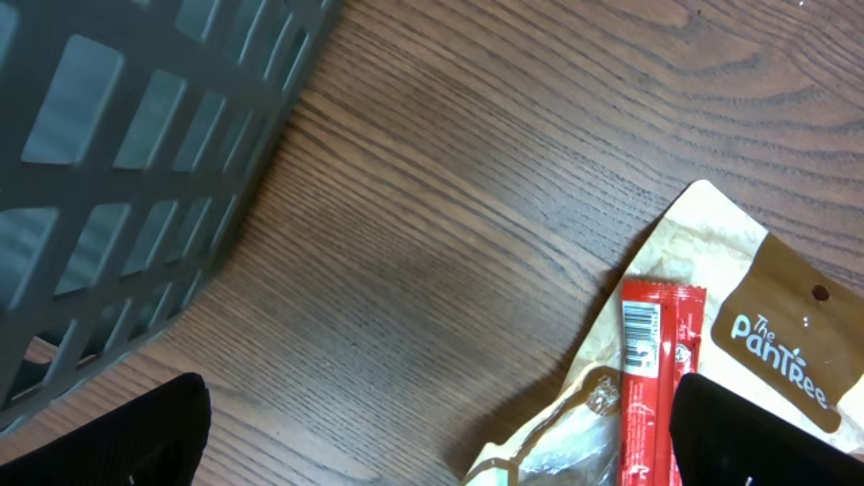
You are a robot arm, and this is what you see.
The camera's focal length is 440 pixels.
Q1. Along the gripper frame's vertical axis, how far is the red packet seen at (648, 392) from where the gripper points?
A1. down 7.3 cm

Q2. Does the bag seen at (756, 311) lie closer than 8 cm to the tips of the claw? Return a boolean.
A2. false

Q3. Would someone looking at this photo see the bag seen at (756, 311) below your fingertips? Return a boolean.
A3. false

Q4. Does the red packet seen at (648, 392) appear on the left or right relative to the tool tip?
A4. right

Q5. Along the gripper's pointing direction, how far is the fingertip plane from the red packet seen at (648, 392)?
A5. roughly 7.6 cm

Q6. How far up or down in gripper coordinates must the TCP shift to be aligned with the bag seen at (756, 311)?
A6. down 4.3 cm

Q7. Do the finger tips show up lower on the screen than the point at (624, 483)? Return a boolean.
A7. false

